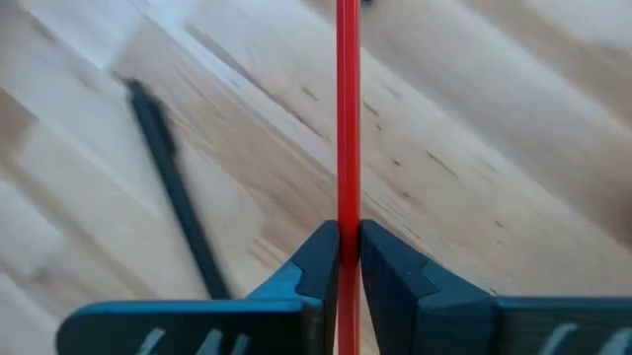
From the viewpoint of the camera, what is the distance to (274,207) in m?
0.169

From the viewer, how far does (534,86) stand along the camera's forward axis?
0.497 ft

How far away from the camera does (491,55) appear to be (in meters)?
0.153

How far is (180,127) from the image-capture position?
173 millimetres

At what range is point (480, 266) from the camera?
15.8 cm

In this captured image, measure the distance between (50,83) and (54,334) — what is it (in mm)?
147

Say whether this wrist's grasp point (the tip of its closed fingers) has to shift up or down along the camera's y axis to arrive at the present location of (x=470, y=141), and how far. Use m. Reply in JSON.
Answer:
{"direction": "up", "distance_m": 0.037}

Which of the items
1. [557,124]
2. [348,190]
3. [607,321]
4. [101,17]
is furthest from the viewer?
[101,17]

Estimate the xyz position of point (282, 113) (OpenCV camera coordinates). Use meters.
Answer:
(-0.020, -0.034, 0.166)

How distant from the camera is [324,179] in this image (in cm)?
16.5

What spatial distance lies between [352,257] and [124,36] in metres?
0.174

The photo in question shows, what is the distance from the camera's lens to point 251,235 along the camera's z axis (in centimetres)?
17.1

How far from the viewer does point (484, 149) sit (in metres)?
0.155

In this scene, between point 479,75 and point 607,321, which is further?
point 479,75

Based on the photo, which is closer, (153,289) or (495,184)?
(495,184)

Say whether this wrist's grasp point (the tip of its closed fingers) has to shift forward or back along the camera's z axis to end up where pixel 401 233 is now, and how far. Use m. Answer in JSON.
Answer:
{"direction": "forward", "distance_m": 0.053}

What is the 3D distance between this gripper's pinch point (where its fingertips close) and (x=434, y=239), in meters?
0.069

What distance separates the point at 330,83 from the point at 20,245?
20.4 cm

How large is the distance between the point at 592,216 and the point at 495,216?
0.044m

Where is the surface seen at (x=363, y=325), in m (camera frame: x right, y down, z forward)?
(0.022, 0.076, 0.164)

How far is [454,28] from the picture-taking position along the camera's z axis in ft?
0.508

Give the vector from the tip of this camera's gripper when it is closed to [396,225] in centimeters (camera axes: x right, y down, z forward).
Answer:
(2.7, 0.5, 5.3)

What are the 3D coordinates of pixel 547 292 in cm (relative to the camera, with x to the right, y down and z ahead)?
(11.0, 5.6, 15.4)

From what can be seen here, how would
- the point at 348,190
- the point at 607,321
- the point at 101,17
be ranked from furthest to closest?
the point at 101,17, the point at 348,190, the point at 607,321

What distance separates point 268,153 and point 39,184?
0.139 meters

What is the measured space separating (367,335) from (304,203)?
7.6cm

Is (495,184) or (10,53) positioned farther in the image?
(10,53)
